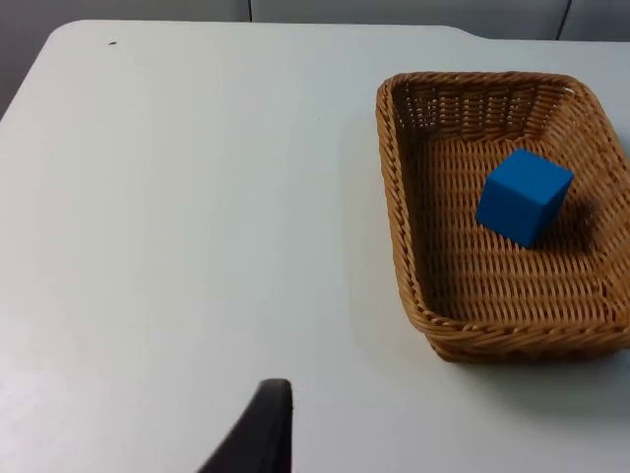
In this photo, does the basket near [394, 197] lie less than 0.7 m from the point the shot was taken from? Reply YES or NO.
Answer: YES
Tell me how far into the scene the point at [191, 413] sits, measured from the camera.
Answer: Roughly 0.424 m
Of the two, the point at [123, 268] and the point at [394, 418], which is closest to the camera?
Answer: The point at [394, 418]
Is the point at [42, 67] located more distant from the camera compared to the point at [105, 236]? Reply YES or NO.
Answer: YES
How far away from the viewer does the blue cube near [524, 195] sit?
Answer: Roughly 0.476 m
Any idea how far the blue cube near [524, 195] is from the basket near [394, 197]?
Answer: Roughly 0.102 m
